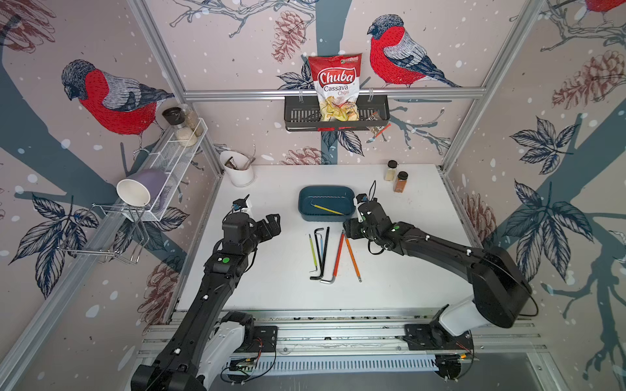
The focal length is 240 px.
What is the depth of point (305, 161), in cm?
125.4
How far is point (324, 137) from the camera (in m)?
1.16
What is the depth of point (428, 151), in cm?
122.7
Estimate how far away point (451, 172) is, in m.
1.25
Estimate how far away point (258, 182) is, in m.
1.19
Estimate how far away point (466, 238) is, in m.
0.98
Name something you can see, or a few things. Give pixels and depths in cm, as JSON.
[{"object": "long black hex key", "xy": [328, 229], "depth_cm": 100.5}, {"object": "yellow sleeved hex key", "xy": [310, 200], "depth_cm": 109.2}, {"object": "brown spice jar", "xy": [399, 187], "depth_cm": 110.1}, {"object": "green sleeved hex key", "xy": [312, 250], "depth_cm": 94.6}, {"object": "white utensil holder cup", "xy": [241, 173], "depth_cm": 112.2}, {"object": "pale spice jar", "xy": [390, 175], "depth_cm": 115.9}]
